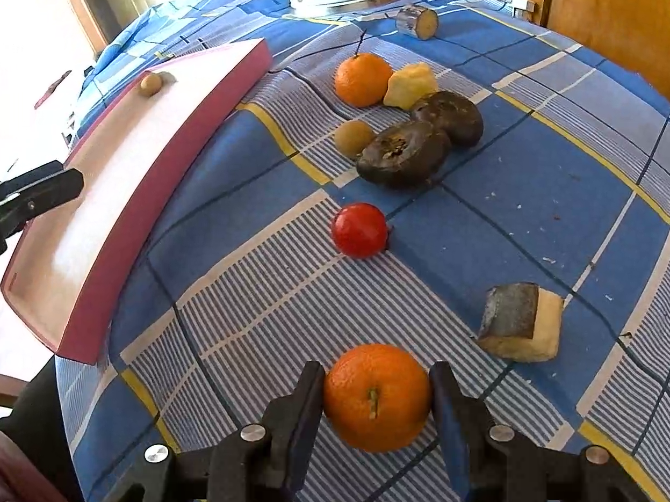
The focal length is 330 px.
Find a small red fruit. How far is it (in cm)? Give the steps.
Location: (359, 228)
Endpoints: (332, 240), (386, 222)
Span in the image = sqrt((386 - 332)**2 + (240 - 222)**2) = 57 px
Physical span ~ 2.6 cm
Distance from the camera = focal length * physical span / span in the image = 330 * 2.6 / 57 = 15.1 cm
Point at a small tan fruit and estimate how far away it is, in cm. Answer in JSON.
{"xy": [353, 137], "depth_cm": 17.4}
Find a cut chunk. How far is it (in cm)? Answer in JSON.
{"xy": [519, 320], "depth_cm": 11.1}
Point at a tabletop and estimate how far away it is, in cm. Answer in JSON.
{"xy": [570, 187], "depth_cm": 17.2}
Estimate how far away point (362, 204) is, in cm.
14.9
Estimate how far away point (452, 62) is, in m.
0.23
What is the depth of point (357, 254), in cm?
14.9
